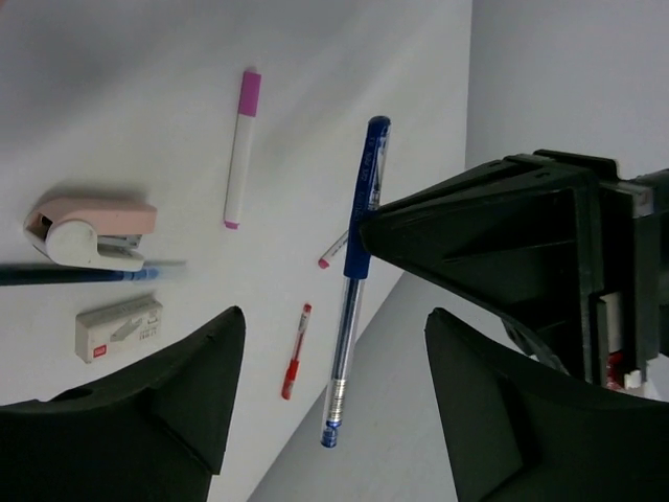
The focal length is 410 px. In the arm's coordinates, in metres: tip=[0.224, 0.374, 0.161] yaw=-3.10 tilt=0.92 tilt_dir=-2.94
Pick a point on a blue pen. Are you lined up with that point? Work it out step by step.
Blue pen: at (368, 185)
Where the gripper would land if it went straight down: (80, 165)
Gap right in the picture ~ 0.041 m
Gap up in the picture ~ 0.028 m (measured parallel to the ground, though from here the point appears below the landing spot)
Picture right, in the arm's axes = (cos(yaw), sin(yaw)) = (cos(-3.10), sin(-3.10)) = (-0.999, -0.042)
Picture up, in the arm's axes = (-sin(yaw), cos(yaw)) = (0.042, -0.999)
Move = gap right * picture right + gap up * picture up = 0.041 * (-0.999, -0.042) + 0.028 * (0.042, -0.999) = (-0.040, -0.030) m
Target = tip + move = (0.224, 0.374) + (-0.040, -0.030) = (0.184, 0.344) m
Distance to move = sqrt((-0.040)**2 + (-0.030)**2) = 0.050 m
Lined up (within 0.02 m)? 0.050 >= 0.02, so no
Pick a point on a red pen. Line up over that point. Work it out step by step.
Red pen: at (291, 373)
Where the gripper would land if it went straight down: (80, 165)
Gap right in the picture ~ 0.126 m
Gap up in the picture ~ -0.366 m
Picture right, in the arm's axes = (cos(yaw), sin(yaw)) = (cos(-3.10), sin(-3.10)) = (-0.999, -0.042)
Picture up, in the arm's axes = (-sin(yaw), cos(yaw)) = (0.042, -0.999)
Move = gap right * picture right + gap up * picture up = 0.126 * (-0.999, -0.042) + (-0.366) * (0.042, -0.999) = (-0.141, 0.360) m
Target = tip + move = (0.224, 0.374) + (-0.141, 0.360) = (0.083, 0.734) m
Distance to move = sqrt((-0.141)**2 + 0.360**2) = 0.387 m
Lined up to begin with (within 0.02 m)? 0.387 >= 0.02, so no
